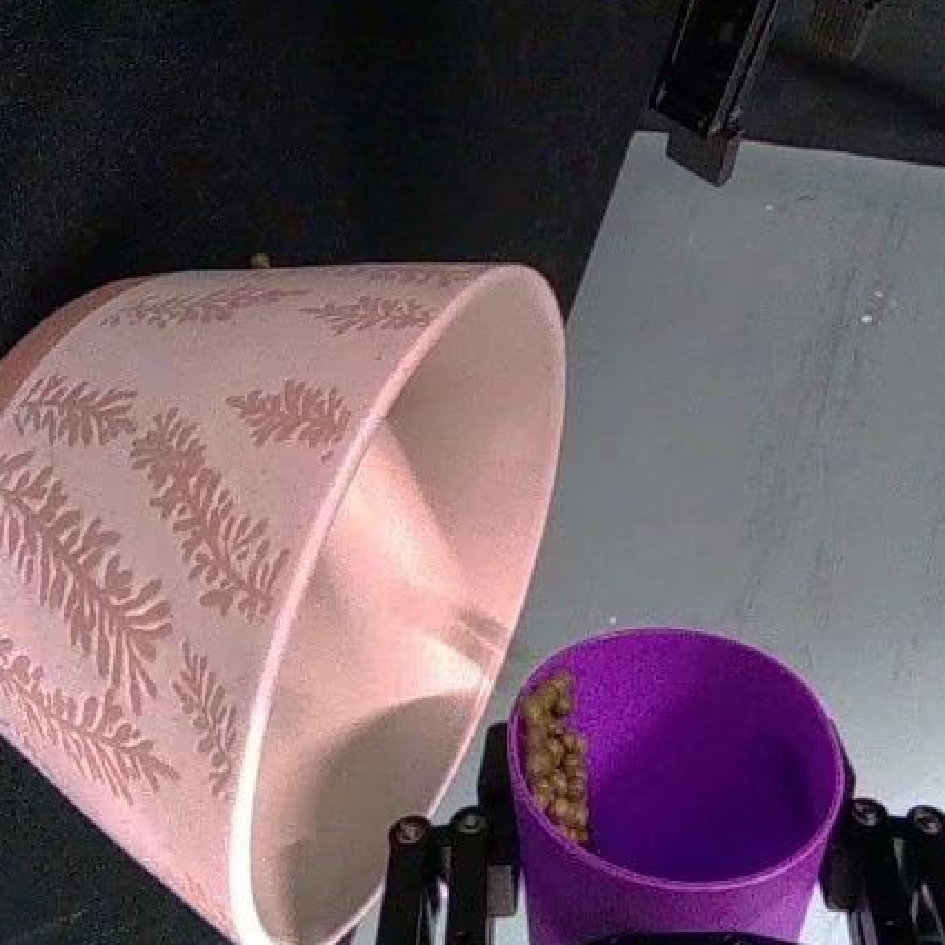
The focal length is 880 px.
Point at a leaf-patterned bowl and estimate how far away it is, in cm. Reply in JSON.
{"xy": [232, 521], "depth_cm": 12.0}
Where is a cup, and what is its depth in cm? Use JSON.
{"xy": [717, 777], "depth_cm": 16.3}
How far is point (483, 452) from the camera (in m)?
0.226
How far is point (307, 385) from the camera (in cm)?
12.9
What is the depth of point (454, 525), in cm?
23.6
